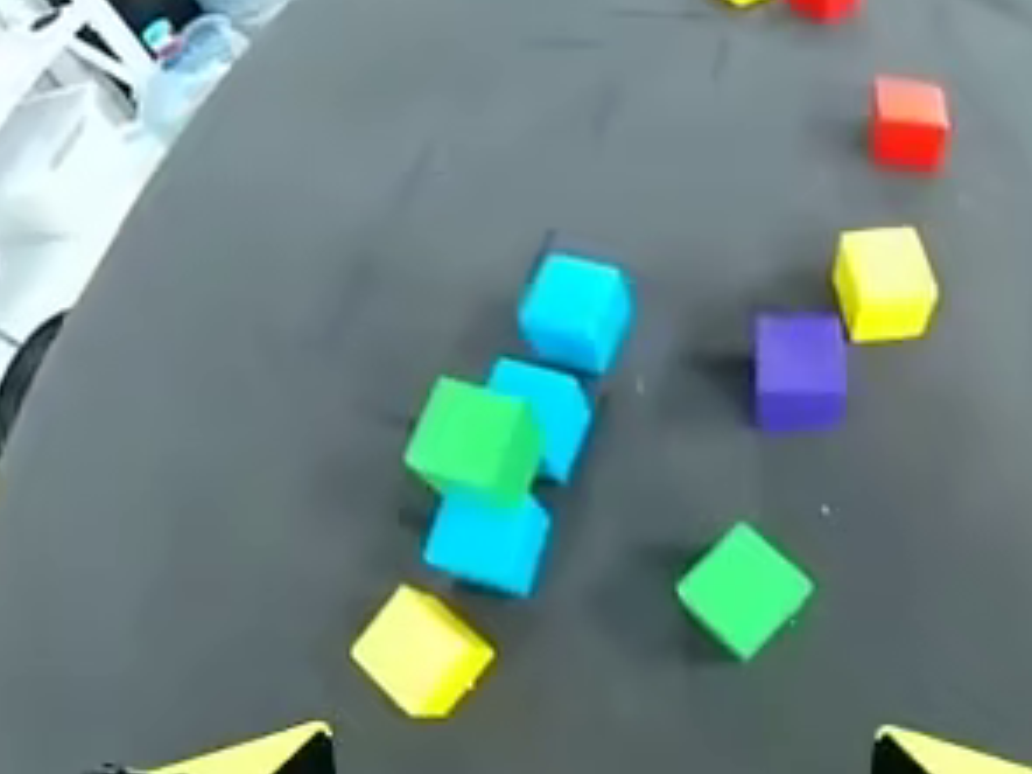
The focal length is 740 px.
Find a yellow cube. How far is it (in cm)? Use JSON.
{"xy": [421, 653], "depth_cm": 22.5}
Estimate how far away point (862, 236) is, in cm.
24.9
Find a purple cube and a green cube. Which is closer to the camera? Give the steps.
Purple cube: pixel (795, 344), depth ~ 23.9 cm
Green cube: pixel (743, 590), depth ~ 21.5 cm
Compare the depths: 21.5 < 23.9
Answer: green cube
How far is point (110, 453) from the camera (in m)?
0.316
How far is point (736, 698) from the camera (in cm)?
23.1
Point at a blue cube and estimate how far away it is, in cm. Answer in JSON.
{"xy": [578, 309], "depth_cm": 25.8}
